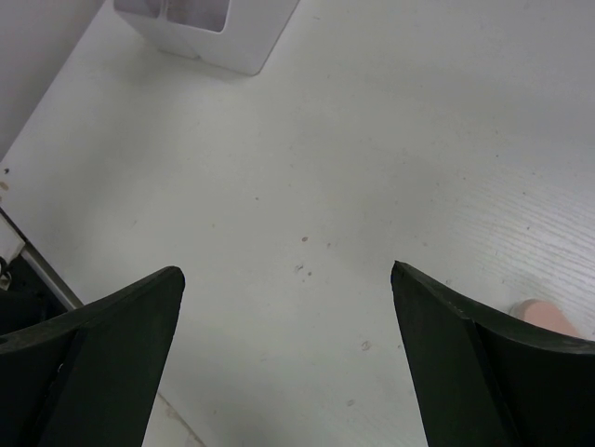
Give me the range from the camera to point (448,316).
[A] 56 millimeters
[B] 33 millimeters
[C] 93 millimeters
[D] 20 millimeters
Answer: C
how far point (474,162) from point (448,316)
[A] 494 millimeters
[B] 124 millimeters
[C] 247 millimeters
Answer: C
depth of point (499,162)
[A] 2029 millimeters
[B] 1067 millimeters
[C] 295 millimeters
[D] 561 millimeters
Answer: C
